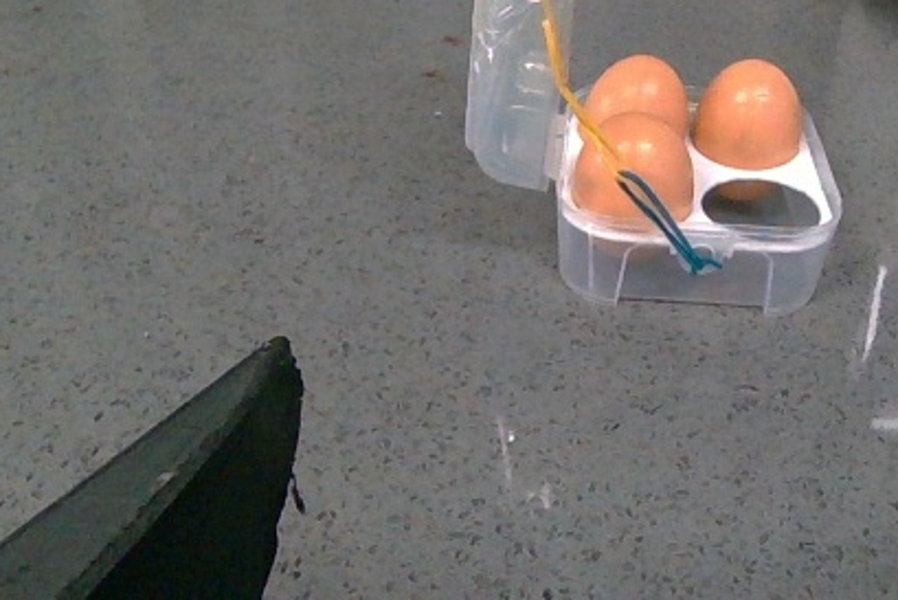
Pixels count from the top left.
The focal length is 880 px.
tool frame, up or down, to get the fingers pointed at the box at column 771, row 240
Down
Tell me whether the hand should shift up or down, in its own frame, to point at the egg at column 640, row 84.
Down
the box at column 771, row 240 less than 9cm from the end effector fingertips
No
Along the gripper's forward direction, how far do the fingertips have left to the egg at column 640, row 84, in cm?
Roughly 23.0cm
